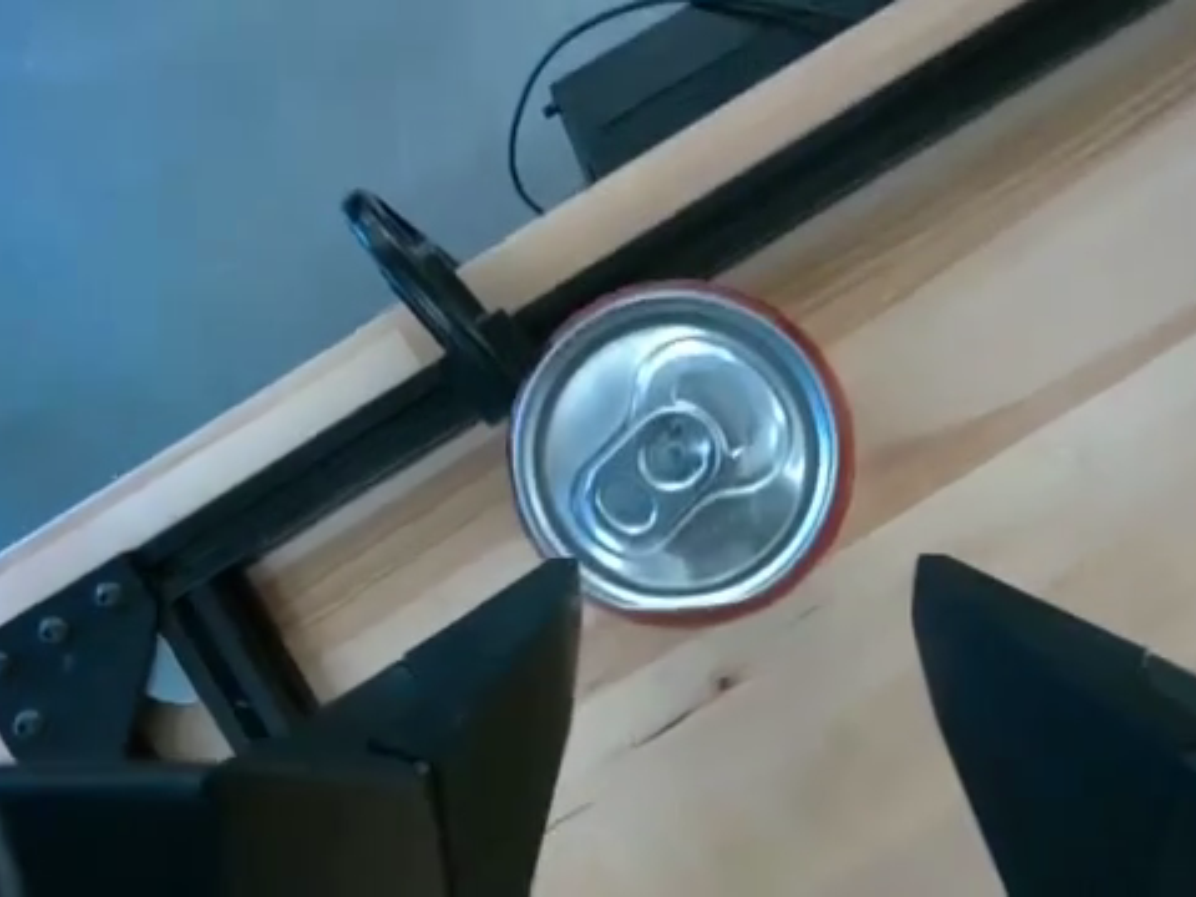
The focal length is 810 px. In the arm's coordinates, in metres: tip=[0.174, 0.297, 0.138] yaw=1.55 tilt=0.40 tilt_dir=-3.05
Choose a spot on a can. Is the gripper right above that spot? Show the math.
Can: pixel (678, 444)
Spot straight below the gripper: (750, 578)
Offset right in the picture ≈ -0.011 m
Offset up in the picture ≈ 0.023 m
Picture right, in the arm's axes = (cos(yaw), sin(yaw)) = (cos(1.55), sin(1.55)) = (0.021, 1.000)
Picture up, in the arm's axes = (-sin(yaw), cos(yaw)) = (-1.000, 0.021)
Move = offset right × picture right + offset up × picture up = -0.011 × (0.021, 1.000) + 0.023 × (-1.000, 0.021) = (-0.023, -0.011) m
Goal = tip + move = (0.174, 0.297) + (-0.023, -0.011) = (0.151, 0.286) m
Length of the move = √((-0.023)² + (-0.011)²) = 0.025 m
Lined up (within 0.02 m)? 0.025 ≥ 0.02, so no
